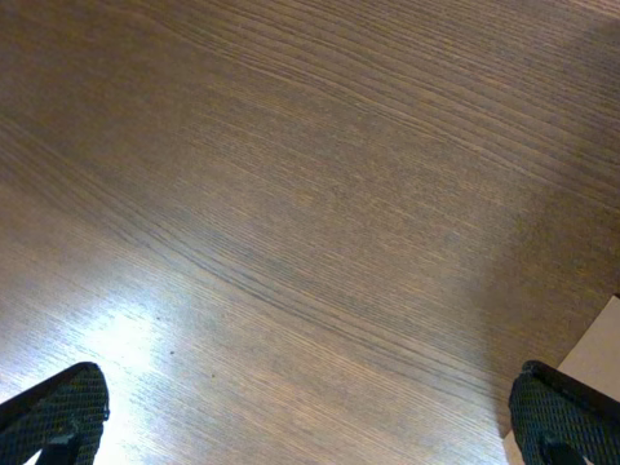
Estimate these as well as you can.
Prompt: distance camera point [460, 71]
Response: 278 millimetres.

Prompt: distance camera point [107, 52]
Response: 340 millimetres.

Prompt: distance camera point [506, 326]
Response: 295 millimetres.

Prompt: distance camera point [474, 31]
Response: 272 millimetres.

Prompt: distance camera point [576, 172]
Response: 269 millimetres.

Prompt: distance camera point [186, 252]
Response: 350 millimetres.

